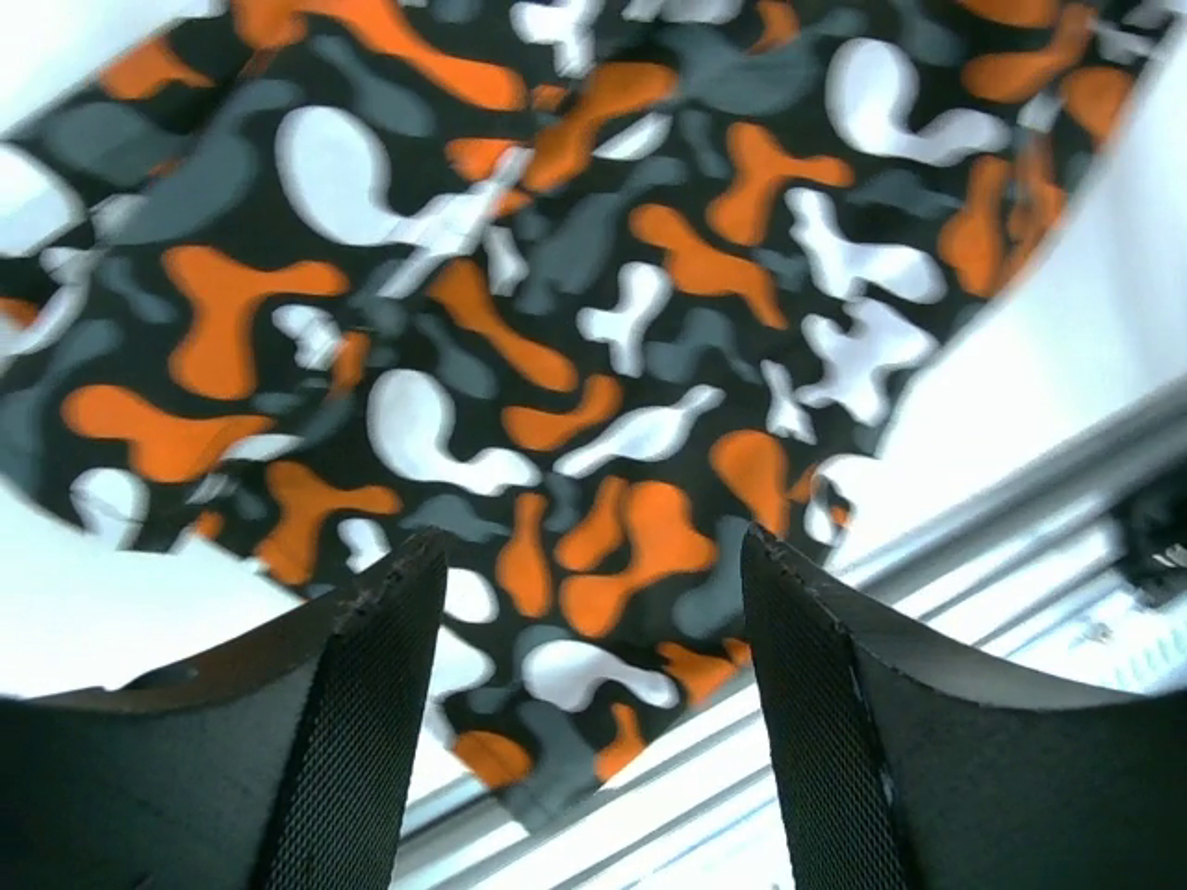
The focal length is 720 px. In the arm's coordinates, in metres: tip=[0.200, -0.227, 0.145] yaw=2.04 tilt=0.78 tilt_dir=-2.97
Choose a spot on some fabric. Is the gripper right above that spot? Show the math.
Fabric: at (579, 286)
Spot straight below the gripper: (497, 451)
Error right in the image: about 0.032 m
Error up in the image: about 0.061 m
Image right, in the arm's axes = (cos(yaw), sin(yaw)) = (cos(2.04), sin(2.04)) = (-0.452, 0.892)
Image up, in the arm's axes = (-sin(yaw), cos(yaw)) = (-0.892, -0.452)
Move = error right * image right + error up * image up = 0.032 * (-0.452, 0.892) + 0.061 * (-0.892, -0.452) = (-0.069, 0.001) m
Target = tip + move = (0.200, -0.227) + (-0.069, 0.001) = (0.131, -0.226) m
Length of the move = sqrt((-0.069)^2 + 0.001^2) = 0.069 m
Lined up (within 0.02 m)? 0.069 >= 0.02, so no
